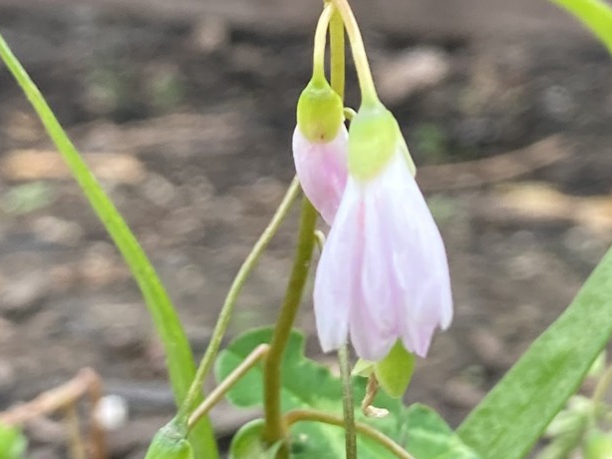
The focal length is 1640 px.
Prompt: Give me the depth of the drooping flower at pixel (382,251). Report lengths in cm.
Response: Around 8.1 cm.

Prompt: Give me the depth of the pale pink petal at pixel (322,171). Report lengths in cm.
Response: Around 8.6 cm.

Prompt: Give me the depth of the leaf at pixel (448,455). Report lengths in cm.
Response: Around 10.2 cm.

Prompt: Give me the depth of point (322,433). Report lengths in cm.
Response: Around 10.7 cm.

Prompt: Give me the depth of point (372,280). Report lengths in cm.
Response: Around 8.1 cm.

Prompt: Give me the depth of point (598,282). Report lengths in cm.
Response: Around 10.2 cm.

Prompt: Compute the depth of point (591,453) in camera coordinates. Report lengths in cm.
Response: Around 12.8 cm.

